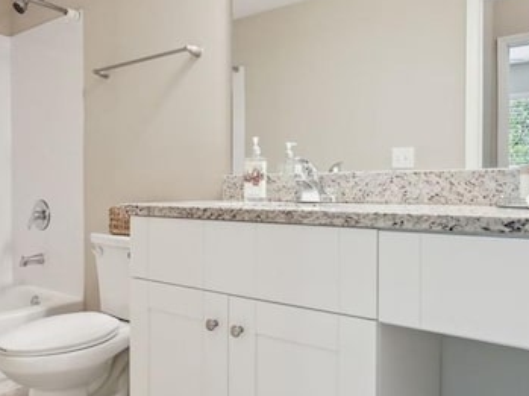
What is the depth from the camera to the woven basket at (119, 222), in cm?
211.3
